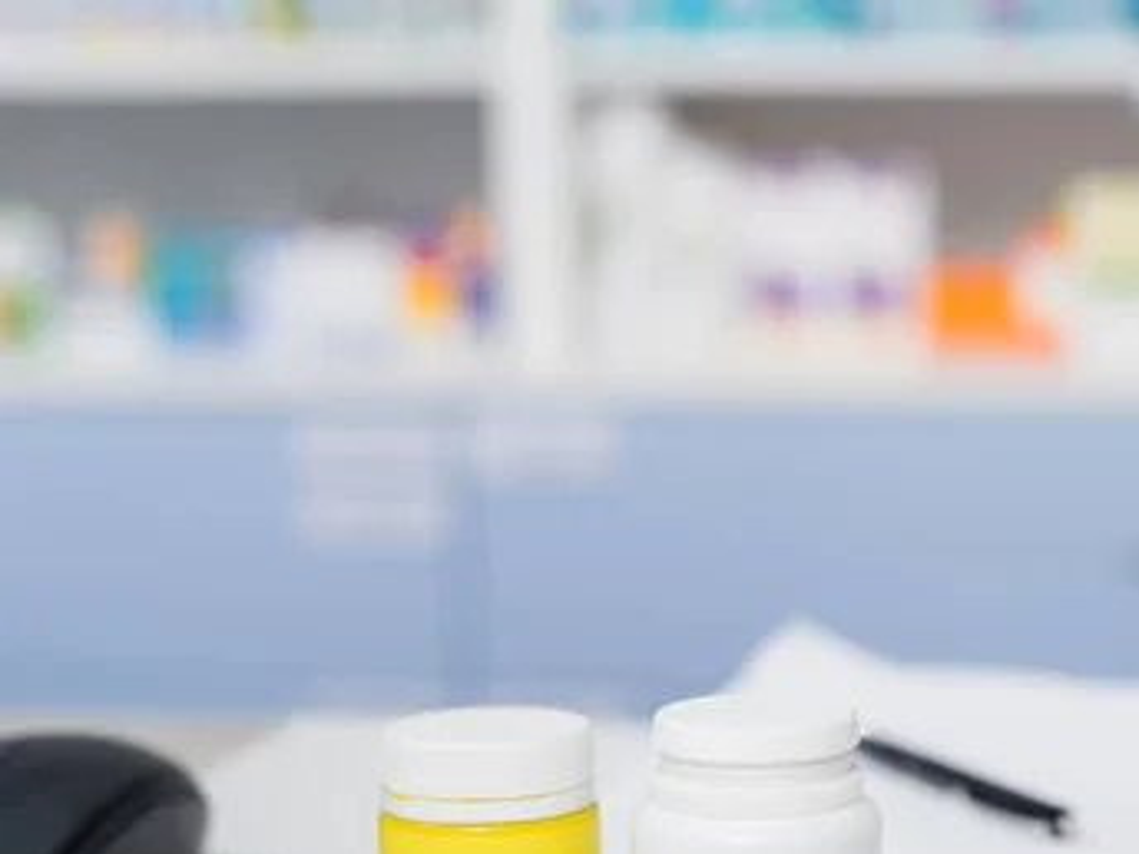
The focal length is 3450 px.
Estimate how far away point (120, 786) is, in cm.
89.7
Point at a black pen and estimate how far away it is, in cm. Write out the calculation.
Location: (968, 786)
Edge pixels: (862, 743), (1071, 825)
Apparent span = sqrt((1071 - 862)**2 + (825 - 743)**2) = 225 px
Actual span ~ 6.2 cm
Depth = focal length * actual span / apparent span = 3450 * 6.2 / 225 = 95.1 cm
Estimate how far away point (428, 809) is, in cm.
78.7
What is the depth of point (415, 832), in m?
0.789
